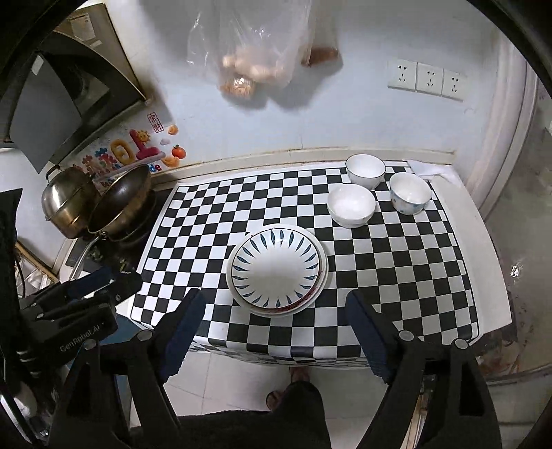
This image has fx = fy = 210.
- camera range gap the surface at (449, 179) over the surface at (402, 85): 3.9 in.
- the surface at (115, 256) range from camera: 22.5 in.
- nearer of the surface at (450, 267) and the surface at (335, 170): The surface at (450, 267).
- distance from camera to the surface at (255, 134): 23.0 in.
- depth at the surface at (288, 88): 17.7 in.
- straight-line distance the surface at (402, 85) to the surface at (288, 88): 11.9 in.
